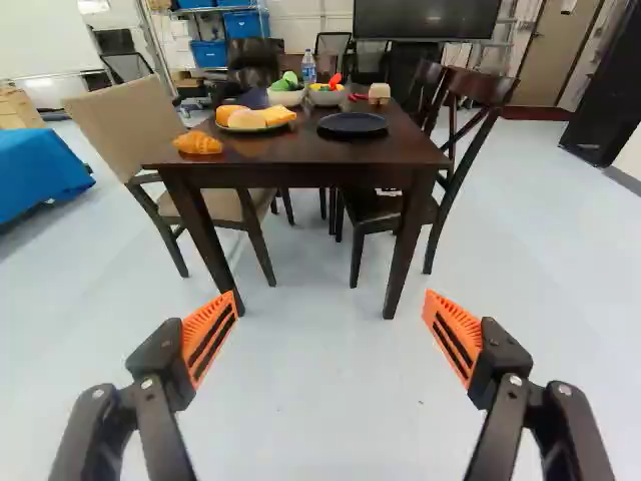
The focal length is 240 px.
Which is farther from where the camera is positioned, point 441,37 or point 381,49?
point 381,49

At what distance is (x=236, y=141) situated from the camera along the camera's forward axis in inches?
28.27

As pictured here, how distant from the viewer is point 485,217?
5.447 ft

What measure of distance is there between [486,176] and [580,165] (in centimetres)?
119.1

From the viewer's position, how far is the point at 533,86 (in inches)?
146.88

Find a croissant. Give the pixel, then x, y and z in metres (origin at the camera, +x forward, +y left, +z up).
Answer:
(199, 144), at (0.623, 0.342, 0.274)

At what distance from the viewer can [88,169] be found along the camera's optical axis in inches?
88.12

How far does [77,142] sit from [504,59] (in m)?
6.187

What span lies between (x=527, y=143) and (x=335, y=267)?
10.322ft

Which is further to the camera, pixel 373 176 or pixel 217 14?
pixel 217 14

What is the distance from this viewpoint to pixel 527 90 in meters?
3.769

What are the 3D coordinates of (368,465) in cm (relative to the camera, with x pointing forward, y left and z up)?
(70.8, -11.5, -65.6)

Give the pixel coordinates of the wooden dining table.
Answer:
(299,176)

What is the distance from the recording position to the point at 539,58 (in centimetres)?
349.1

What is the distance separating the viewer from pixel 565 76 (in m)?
3.644

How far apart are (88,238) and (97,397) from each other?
6.995 feet

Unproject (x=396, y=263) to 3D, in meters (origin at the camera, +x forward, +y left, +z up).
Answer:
(0.844, -0.234, -0.049)

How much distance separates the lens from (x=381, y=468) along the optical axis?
0.699 metres

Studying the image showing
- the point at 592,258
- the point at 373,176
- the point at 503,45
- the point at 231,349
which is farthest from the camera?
the point at 503,45
